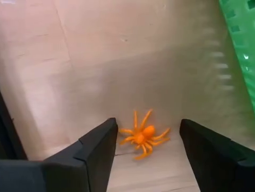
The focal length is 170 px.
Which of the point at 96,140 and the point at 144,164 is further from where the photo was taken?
the point at 144,164

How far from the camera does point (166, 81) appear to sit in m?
0.09

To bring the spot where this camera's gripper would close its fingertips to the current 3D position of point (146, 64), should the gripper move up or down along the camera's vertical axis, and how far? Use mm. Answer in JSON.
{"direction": "up", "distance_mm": 36}

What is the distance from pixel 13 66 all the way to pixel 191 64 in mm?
97

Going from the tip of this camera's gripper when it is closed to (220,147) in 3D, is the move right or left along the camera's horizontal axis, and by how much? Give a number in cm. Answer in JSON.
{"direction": "right", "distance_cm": 2.1}

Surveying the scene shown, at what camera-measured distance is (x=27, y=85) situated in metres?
0.10

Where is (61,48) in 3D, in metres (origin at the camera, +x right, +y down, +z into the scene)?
(-0.035, -0.025, 0.092)

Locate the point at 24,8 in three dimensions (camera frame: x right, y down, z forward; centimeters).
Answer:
(-5.3, -4.5, 9.1)

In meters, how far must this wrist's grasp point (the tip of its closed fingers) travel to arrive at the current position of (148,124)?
0.01

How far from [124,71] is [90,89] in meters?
0.02

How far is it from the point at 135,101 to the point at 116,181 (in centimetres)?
5.4

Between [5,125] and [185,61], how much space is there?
0.11 meters

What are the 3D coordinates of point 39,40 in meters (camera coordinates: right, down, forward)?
(-0.046, -0.029, 0.093)

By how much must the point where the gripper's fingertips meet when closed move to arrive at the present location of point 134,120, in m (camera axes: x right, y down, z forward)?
(-0.012, -0.006, -0.008)

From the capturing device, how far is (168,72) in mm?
92

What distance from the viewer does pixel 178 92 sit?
94 millimetres

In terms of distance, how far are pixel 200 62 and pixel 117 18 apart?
4.8 cm

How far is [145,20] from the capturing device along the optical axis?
0.09m

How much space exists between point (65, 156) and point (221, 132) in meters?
0.09

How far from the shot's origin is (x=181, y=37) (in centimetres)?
8.6

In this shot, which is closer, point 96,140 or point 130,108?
point 96,140

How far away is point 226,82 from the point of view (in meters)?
0.09

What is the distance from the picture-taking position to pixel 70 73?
0.317 feet

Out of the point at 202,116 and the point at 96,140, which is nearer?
the point at 96,140

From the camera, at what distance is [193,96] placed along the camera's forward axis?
94 millimetres
